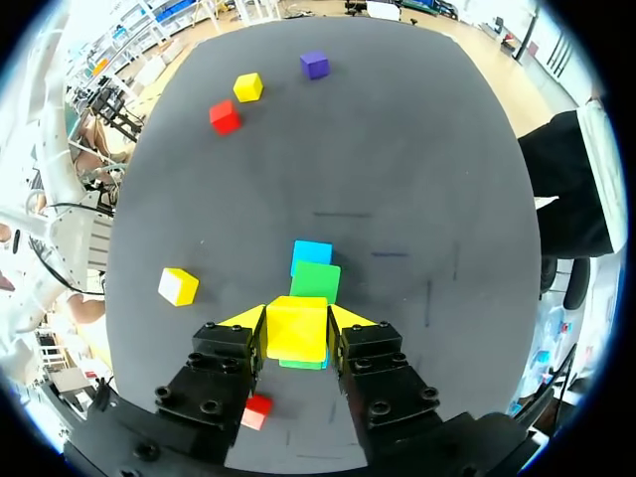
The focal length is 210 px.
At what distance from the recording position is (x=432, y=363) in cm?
15.5

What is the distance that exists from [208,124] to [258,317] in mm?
279

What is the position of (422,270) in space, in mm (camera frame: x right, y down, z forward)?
(115, 39, 178)

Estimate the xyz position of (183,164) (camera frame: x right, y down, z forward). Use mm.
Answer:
(-164, -91, 244)

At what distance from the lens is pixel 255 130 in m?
0.236

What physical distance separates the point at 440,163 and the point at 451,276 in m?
0.126

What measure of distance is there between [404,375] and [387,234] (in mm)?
154

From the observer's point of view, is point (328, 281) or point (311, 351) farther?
point (328, 281)

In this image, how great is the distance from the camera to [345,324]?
0.266 ft

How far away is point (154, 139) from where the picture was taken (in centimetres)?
27.0

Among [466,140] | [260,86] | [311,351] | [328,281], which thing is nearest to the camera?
[311,351]

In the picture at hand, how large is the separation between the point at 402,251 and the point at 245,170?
18.7 centimetres

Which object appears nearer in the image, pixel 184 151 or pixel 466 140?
pixel 466 140

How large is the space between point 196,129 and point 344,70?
0.777 ft

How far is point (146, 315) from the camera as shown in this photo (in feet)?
0.685

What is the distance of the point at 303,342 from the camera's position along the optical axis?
9.5cm

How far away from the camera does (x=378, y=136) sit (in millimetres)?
211

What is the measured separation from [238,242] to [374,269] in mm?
137

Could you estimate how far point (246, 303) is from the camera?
19.5 centimetres

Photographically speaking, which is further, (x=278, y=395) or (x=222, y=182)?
(x=222, y=182)

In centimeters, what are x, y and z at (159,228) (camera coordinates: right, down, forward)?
(-18.9, -0.4, 22.9)

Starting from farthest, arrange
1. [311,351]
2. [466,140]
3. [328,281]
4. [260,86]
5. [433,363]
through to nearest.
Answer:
[260,86]
[466,140]
[433,363]
[328,281]
[311,351]

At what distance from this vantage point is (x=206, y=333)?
6.5cm
